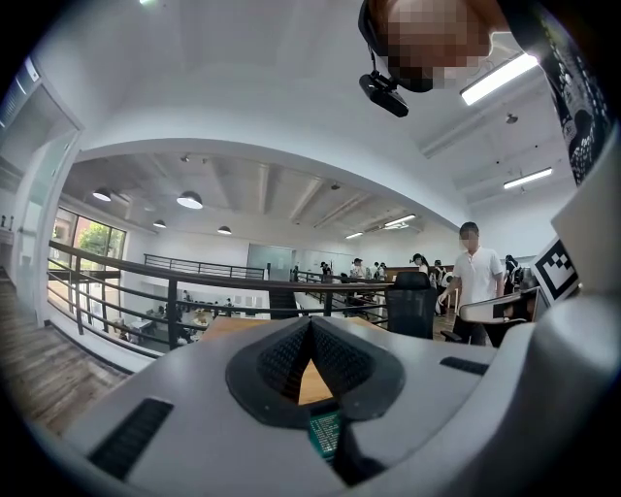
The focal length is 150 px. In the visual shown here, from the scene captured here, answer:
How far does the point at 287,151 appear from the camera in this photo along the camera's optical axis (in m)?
1.191

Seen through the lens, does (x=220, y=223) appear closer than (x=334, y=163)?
No

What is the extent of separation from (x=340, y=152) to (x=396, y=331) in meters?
1.862

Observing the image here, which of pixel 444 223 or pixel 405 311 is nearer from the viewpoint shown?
pixel 405 311

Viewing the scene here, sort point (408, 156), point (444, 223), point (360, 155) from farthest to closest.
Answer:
point (444, 223) > point (408, 156) > point (360, 155)

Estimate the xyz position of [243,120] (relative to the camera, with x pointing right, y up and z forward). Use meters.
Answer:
(-0.645, 1.234, 1.102)

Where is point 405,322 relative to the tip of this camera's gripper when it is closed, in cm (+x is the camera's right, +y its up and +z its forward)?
(85.0, -63.0, 97.0)

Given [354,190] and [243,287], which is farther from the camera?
[354,190]

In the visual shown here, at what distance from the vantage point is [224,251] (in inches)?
215.53

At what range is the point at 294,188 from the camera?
454.6cm

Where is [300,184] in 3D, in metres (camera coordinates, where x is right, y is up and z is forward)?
(-0.263, 1.895, 4.307)

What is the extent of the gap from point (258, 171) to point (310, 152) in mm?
3041

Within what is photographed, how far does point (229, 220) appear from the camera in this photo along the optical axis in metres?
5.606

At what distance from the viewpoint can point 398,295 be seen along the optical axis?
1.188 m

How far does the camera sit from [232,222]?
18.503 ft

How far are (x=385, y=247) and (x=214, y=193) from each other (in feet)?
22.878

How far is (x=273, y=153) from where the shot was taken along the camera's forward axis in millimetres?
1203

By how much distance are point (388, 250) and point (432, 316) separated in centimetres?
514.8

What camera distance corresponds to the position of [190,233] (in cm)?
498.5

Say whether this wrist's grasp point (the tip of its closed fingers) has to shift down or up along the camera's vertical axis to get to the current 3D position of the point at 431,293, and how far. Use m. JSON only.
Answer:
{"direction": "down", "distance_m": 0.374}

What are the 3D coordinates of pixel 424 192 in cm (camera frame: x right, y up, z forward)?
(185.2, 86.0, 191.0)

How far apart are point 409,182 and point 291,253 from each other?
5.372m

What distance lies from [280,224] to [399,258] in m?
5.103

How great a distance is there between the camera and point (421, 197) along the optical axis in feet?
6.043

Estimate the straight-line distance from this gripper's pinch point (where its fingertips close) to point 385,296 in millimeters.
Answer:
1418

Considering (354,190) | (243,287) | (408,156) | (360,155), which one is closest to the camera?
(243,287)

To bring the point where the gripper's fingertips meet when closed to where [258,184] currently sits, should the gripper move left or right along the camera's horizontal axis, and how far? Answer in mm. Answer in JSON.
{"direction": "left", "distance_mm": 1605}
